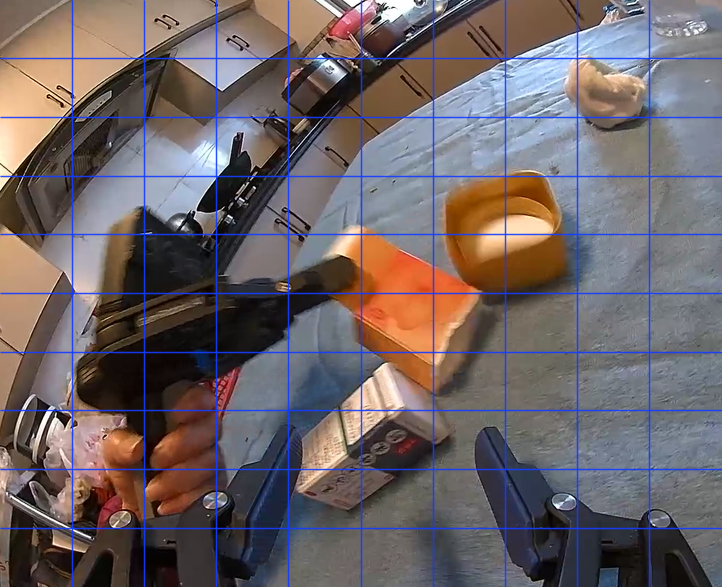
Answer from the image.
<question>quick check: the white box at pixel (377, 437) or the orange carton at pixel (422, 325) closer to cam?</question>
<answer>the white box</answer>
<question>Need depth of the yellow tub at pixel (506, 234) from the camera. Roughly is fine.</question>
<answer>about 170 mm</answer>
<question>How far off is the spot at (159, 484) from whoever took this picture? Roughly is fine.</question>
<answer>about 148 mm</answer>
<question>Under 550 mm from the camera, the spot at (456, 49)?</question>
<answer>no</answer>
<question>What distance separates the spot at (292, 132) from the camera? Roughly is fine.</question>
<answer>about 1738 mm</answer>
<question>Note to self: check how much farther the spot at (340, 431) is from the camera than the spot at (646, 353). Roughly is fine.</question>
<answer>about 58 mm</answer>
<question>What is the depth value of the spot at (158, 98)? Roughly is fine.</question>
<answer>about 1395 mm</answer>
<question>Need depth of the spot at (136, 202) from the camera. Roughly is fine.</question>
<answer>about 1334 mm</answer>
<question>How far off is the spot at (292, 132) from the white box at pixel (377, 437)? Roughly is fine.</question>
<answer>about 1898 mm</answer>
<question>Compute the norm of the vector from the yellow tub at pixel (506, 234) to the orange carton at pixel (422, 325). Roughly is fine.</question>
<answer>about 66 mm</answer>
